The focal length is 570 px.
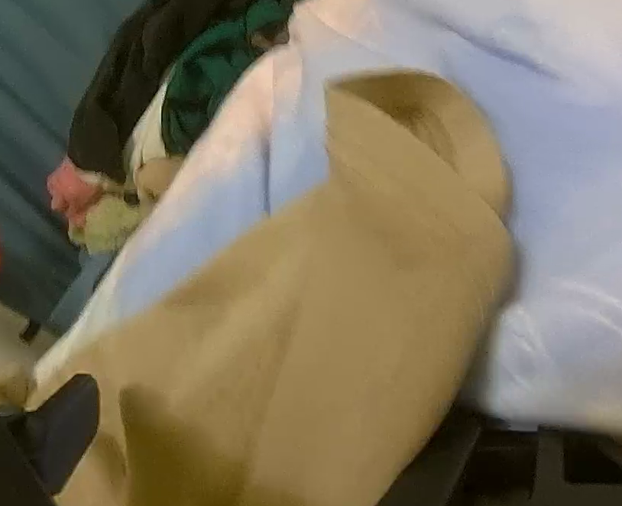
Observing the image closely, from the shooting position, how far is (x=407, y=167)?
0.350 ft

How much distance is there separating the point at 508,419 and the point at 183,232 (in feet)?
0.612

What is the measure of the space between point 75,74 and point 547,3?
4.103ft

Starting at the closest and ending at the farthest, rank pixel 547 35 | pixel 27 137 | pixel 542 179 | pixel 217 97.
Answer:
pixel 542 179 → pixel 547 35 → pixel 217 97 → pixel 27 137

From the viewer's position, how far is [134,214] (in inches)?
40.12

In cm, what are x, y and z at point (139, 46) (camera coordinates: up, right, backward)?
(34.6, -27.6, -87.0)

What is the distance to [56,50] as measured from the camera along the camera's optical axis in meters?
1.162

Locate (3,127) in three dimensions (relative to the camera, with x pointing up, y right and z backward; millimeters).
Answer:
(295, -699, -1149)

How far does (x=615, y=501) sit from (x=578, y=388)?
30mm

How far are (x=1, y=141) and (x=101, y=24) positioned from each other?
1.196 feet

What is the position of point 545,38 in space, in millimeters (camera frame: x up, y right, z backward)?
(65, 75, -157)

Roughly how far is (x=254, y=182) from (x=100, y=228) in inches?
35.12

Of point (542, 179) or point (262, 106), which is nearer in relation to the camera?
point (542, 179)

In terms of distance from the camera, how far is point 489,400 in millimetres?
94

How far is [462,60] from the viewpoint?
0.598 feet

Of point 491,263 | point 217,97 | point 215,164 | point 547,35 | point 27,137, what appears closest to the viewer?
point 491,263

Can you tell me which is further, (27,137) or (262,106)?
(27,137)

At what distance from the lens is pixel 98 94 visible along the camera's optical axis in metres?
0.866

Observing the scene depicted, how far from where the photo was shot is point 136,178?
91.9cm

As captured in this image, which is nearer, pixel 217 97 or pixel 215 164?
pixel 215 164

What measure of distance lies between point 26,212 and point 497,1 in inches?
48.74

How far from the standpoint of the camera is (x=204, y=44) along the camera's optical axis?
0.862 m

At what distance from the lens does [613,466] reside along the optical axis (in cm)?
7.5
